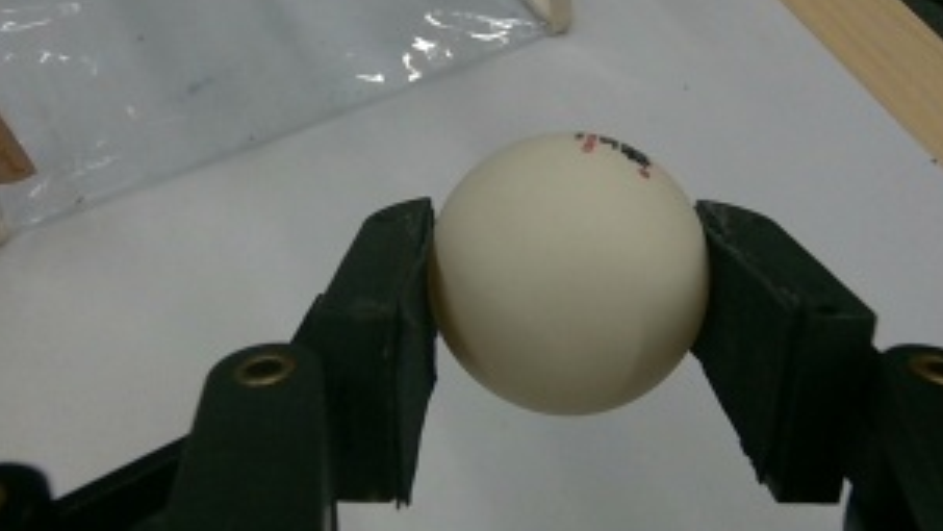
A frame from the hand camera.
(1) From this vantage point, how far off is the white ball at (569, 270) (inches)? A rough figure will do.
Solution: 3in from the camera.
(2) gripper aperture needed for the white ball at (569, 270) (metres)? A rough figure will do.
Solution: Looks like 0.04m.
